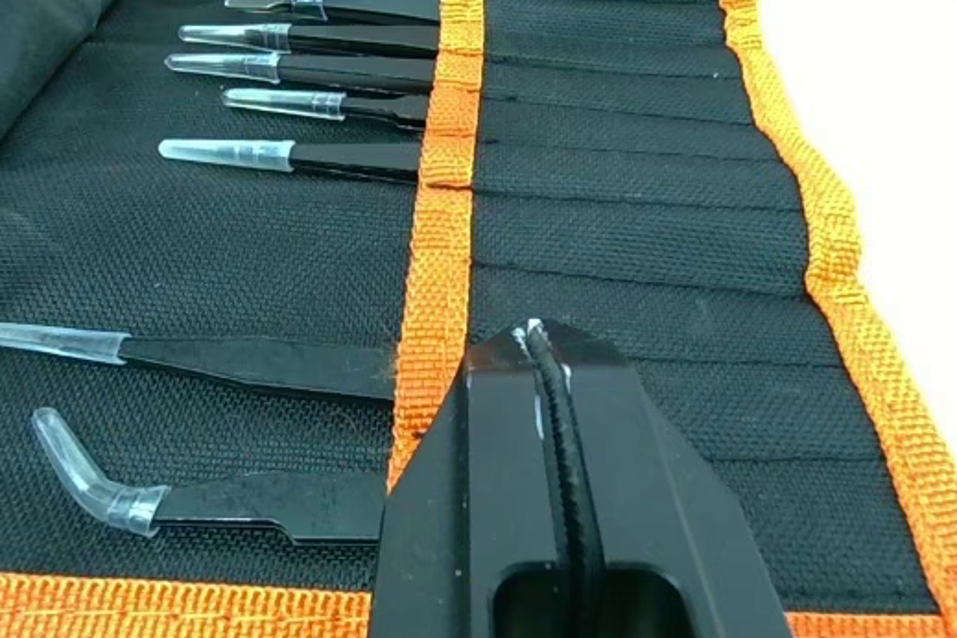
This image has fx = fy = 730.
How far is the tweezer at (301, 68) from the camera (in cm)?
16.2
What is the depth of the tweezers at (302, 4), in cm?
17.9
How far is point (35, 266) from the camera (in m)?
0.12
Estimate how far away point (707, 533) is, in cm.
6.1
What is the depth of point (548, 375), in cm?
8.0
